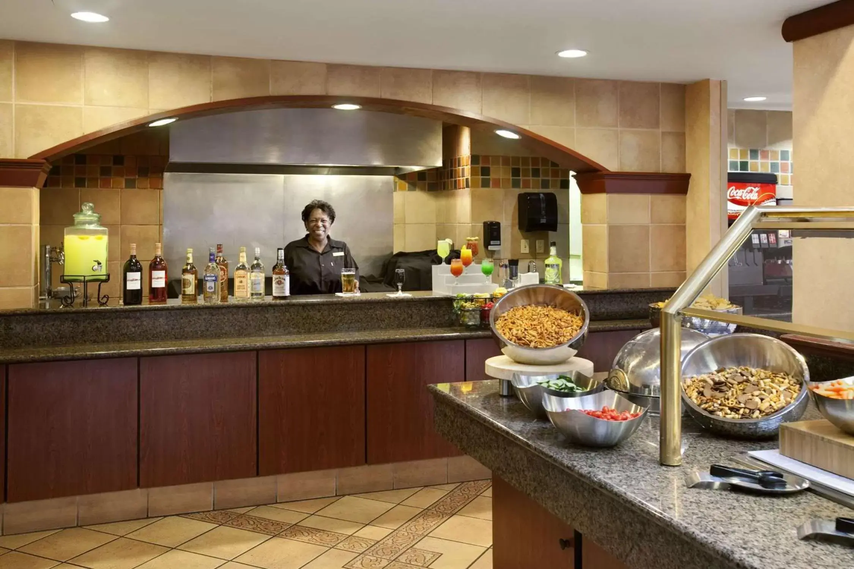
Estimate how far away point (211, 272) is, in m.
4.61
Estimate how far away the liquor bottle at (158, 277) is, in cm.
447.7
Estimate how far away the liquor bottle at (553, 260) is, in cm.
543.0
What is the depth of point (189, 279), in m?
4.55
